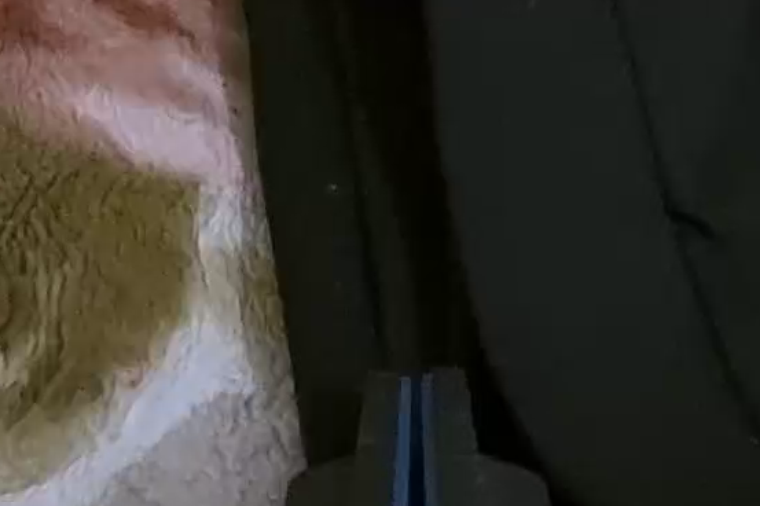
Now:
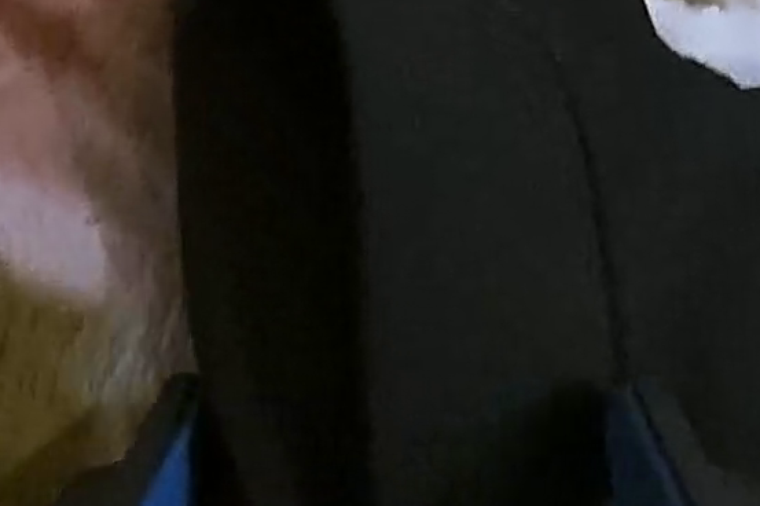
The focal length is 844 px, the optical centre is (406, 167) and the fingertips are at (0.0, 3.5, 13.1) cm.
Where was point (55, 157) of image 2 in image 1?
[160, 88]
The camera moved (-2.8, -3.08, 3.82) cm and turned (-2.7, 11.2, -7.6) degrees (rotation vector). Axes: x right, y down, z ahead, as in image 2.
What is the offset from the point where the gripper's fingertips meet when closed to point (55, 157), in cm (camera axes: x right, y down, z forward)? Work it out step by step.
Match in image 1: (160, 88)
Lens distortion: noticeable, but triangulation still works here
Corrected for the turn = (160, 88) rotated by (2.7, -11.2, 7.6) degrees = (-17, -7)
Parallax in y = -7 - 157 = -164 px
Pixels from centre = -7 - 167 = -174 px
Depth = (focal length × move down - pixels from centre × move ahead) / parallax = (844 × (-3.08) - (-174) × 3.82) / (-164) = (-2599.52 - (-664.68)) / (-164) = -1934.84 / (-164) = 11.8 cm
Right of the camera ≈ -5.2 cm
Down from the camera ≈ -0.1 cm
Offset = (right, down, depth) - fingertips = (-5.2, -0.1, 11.8) - (0.0, 3.5, 13.1) = (-5.2, -3.6, -1.3) cm
Between the fingers? no
